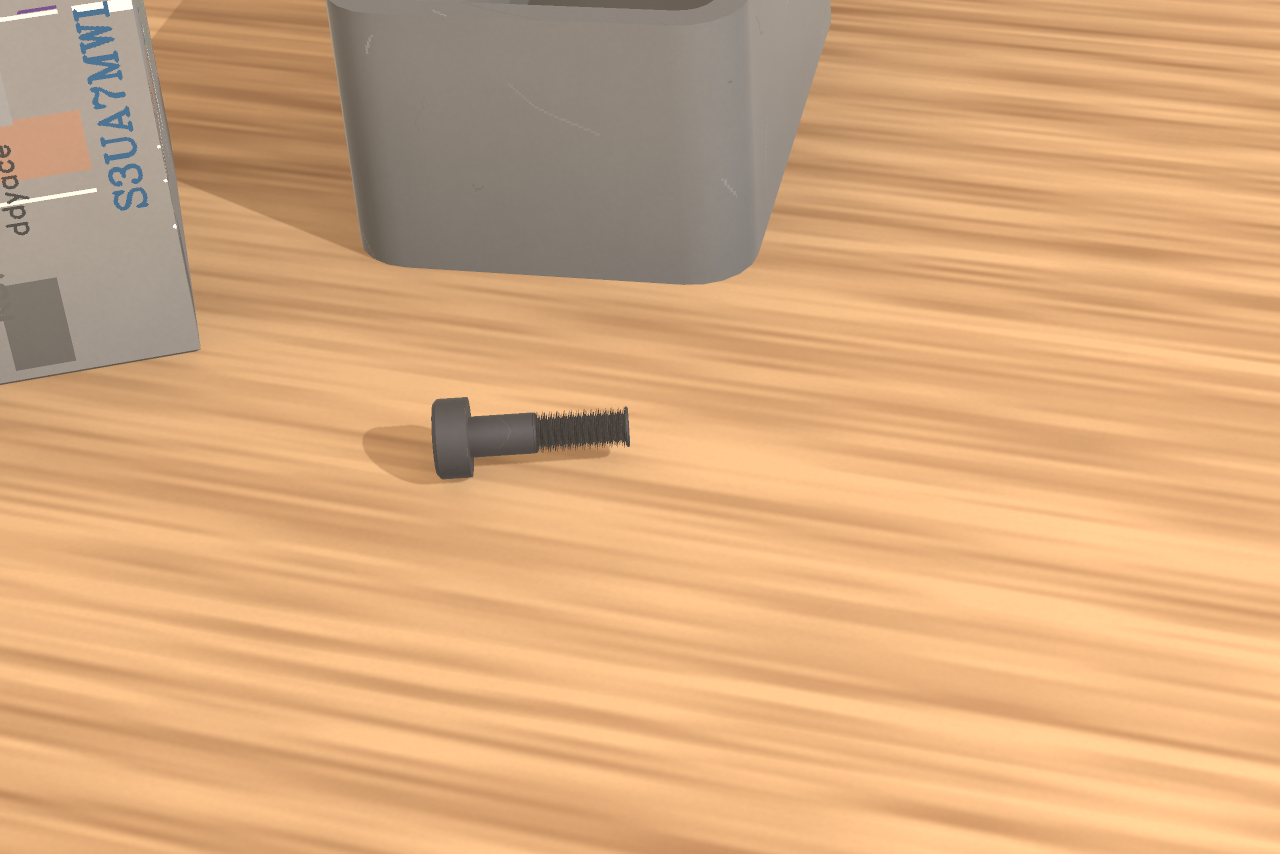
How far into the scene is the bolt @ [513, 434], counting from the camera in centimetres? Format: JSON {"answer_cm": 33.5}
How far is the bolt @ [513, 434] away from the spot at [1213, 827] in centimetres? Format: JSON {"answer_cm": 11.2}
Tell me how far into the scene the spot at [641, 26] sits, measured from the camera. [centimetres] Format: JSON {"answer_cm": 35.2}
